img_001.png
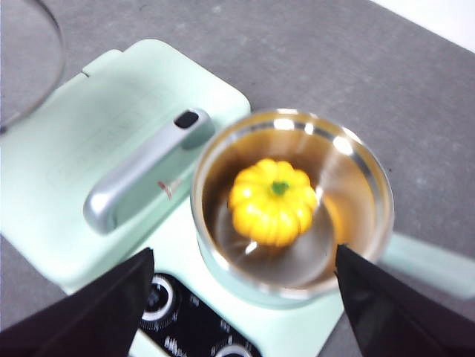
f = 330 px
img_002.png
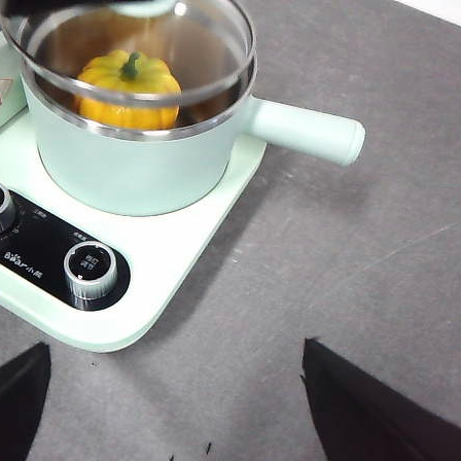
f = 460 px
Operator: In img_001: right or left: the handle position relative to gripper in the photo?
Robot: left
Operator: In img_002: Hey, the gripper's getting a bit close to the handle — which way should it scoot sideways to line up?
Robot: right
